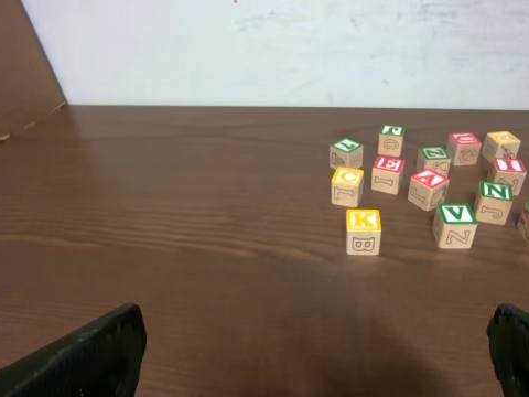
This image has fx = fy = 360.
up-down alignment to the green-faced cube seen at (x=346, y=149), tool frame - down: 0.063 meters
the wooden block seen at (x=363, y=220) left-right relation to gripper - right
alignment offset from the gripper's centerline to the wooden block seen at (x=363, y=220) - right: 0.045 meters; down: 0.087 meters
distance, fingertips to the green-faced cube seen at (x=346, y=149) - 0.346 meters
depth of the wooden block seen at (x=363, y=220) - 0.323 meters
